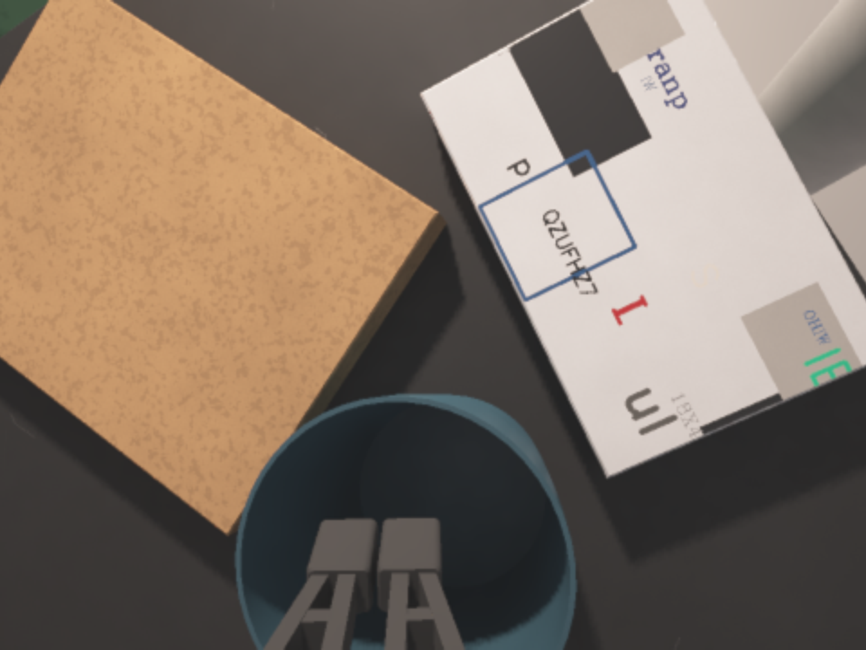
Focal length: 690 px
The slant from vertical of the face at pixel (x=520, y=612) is 5°.
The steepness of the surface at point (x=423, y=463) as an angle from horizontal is 0°.
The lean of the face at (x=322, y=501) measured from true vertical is 5°.
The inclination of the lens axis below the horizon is 80°.
